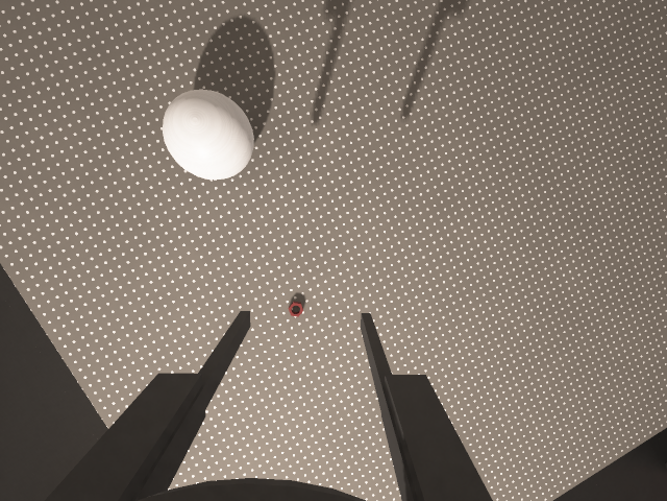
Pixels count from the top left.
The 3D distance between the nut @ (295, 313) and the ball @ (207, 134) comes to 169 millimeters.
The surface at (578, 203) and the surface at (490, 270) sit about 125 millimeters from each other.
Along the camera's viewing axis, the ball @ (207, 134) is 191 millimeters out.
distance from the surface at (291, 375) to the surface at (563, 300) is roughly 307 millimeters
